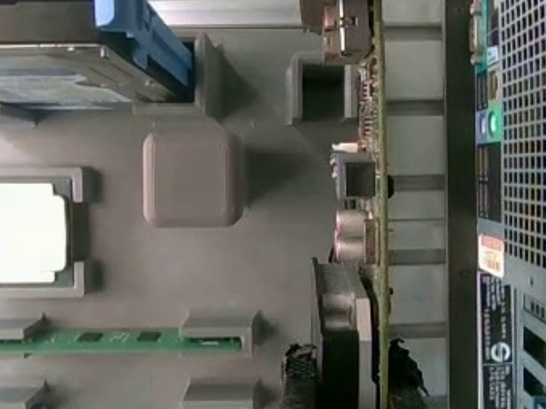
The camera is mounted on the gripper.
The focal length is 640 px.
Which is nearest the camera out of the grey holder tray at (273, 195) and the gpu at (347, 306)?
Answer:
gpu
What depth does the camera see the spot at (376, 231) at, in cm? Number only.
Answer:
15.3
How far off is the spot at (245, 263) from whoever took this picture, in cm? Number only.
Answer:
33.8
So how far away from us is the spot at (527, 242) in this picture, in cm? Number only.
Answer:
25.1
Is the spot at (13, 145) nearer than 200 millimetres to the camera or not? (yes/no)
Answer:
No.
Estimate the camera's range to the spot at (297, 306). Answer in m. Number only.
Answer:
0.338
